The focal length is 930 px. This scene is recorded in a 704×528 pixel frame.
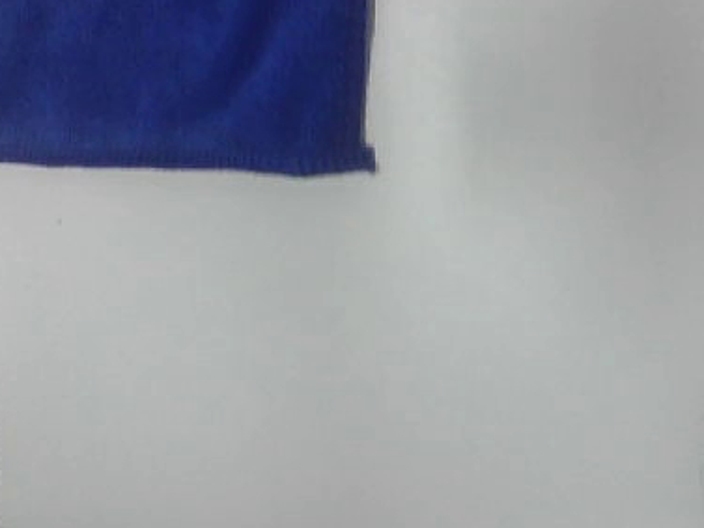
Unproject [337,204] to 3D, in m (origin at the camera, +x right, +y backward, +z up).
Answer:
(-0.004, -0.219, 0.014)

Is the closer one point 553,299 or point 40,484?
point 553,299

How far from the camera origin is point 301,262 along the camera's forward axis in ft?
0.746

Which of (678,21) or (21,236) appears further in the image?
(21,236)

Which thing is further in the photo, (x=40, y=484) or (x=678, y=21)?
(x=40, y=484)

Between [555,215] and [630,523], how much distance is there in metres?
0.074

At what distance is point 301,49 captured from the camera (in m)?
0.206

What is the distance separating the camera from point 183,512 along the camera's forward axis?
0.268 metres

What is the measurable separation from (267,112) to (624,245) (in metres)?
0.085

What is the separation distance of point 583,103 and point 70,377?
0.523ft

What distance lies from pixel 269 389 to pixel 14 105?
9.8cm

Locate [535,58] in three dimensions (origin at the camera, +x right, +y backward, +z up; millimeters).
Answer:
(38, -192, 43)

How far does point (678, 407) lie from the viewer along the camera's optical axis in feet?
0.680

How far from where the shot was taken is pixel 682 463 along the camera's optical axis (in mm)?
211

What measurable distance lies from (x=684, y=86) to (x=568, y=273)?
1.84 inches

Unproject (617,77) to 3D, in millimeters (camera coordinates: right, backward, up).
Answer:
(54, -187, 38)

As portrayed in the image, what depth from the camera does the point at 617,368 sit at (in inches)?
8.22

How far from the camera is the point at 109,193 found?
0.239 metres

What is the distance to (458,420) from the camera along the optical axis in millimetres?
227

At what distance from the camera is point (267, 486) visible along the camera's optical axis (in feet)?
0.835
